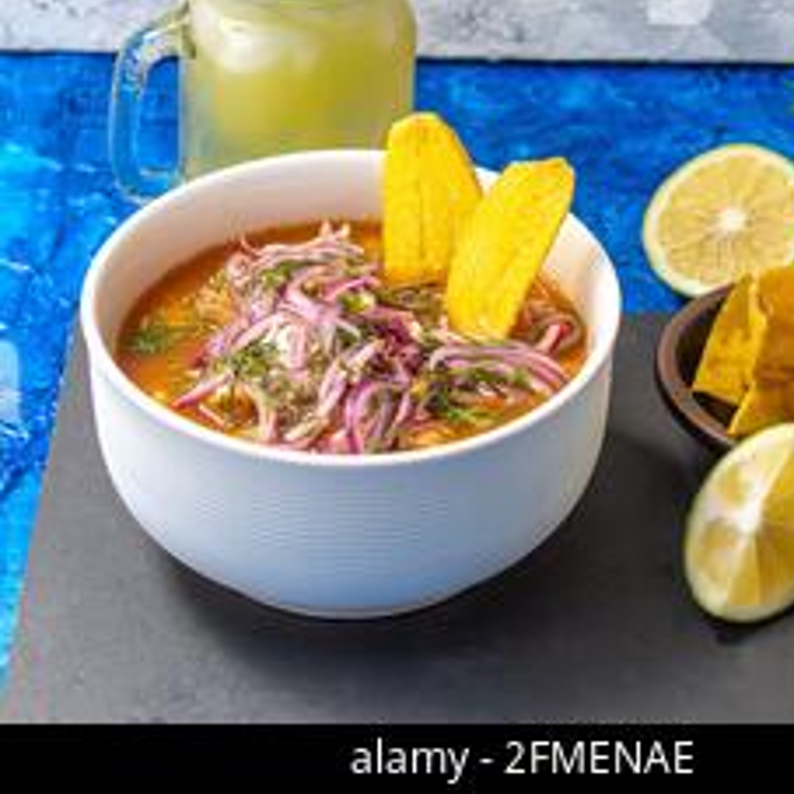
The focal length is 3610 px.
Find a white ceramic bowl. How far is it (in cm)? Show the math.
Location: (334, 494)
Opposite edges: (82, 320), (557, 522)
Span in pixels = √((557 - 82)² + (522 - 320)²) = 516 px
Real span ≈ 14.9 cm
Depth = focal length × real span / span in pixels = 3610 × 14.9 / 516 = 104.2 cm
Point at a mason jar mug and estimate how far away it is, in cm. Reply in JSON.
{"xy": [278, 29], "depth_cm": 122.6}
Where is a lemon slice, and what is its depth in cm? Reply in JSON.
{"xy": [760, 526], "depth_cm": 108.2}
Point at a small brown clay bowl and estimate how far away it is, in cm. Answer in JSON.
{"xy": [718, 414], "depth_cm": 115.6}
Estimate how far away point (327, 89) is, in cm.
123.6
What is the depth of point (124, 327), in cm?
111.2
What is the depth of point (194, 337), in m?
1.107
